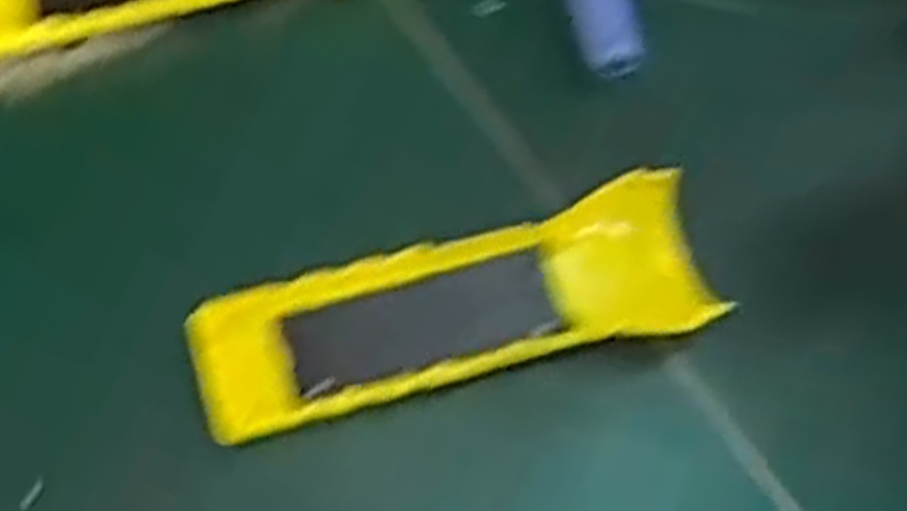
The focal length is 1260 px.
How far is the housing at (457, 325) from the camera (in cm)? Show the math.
Edges: (197, 391), (688, 242)
Physical span ≈ 16.3 cm
Span in the image = √((688 − 197)² + (391 − 242)²) = 513 px
Depth = focal length × physical span ÷ span in the image = 1260 × 16.3 ÷ 513 = 40.0 cm
